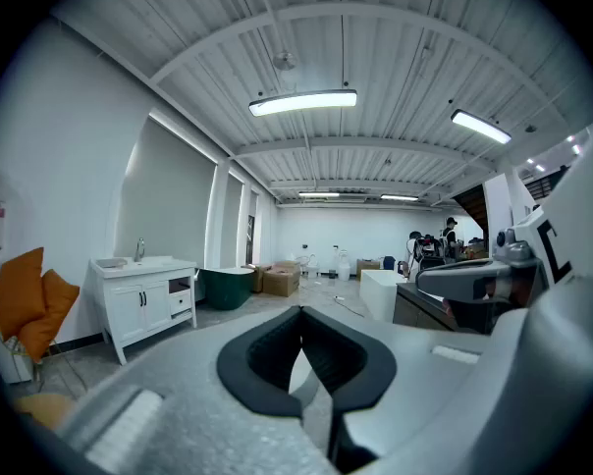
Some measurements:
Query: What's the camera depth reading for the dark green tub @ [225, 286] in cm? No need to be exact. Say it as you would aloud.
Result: one hundred eighty-six centimetres
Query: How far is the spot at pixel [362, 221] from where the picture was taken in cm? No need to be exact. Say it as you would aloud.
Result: four hundred seventy-two centimetres
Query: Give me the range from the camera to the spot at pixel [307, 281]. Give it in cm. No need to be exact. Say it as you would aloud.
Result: four hundred one centimetres
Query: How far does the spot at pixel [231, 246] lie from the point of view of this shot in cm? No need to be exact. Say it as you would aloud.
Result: two hundred ninety-nine centimetres
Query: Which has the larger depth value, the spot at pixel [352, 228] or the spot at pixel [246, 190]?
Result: the spot at pixel [352, 228]
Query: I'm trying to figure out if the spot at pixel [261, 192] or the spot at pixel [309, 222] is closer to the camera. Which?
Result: the spot at pixel [261, 192]
